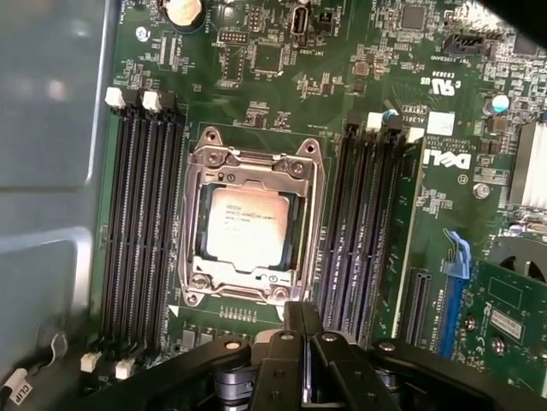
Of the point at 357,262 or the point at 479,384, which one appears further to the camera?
the point at 357,262

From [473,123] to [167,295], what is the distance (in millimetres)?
193

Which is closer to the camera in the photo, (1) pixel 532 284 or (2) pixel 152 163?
(1) pixel 532 284

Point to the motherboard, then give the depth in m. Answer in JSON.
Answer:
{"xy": [283, 68], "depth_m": 0.183}

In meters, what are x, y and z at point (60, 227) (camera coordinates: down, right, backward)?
(0.009, -0.111, -0.173)

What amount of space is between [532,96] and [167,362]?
208 mm

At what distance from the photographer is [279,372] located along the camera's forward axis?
0.090m

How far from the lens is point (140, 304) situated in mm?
194

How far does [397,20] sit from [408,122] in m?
0.054

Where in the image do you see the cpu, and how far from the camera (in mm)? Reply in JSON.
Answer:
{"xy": [247, 223], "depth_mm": 182}

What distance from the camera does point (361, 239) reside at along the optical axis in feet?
0.597

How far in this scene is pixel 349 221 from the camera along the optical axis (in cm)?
18.2

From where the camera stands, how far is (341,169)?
180 millimetres

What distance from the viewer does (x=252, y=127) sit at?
186 mm

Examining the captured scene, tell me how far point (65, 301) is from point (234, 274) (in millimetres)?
98

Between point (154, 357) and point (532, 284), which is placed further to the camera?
point (154, 357)

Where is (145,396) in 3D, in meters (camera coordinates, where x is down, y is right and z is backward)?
(0.045, -0.031, -0.081)

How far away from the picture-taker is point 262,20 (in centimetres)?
18.2

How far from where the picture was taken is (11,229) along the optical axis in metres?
0.143
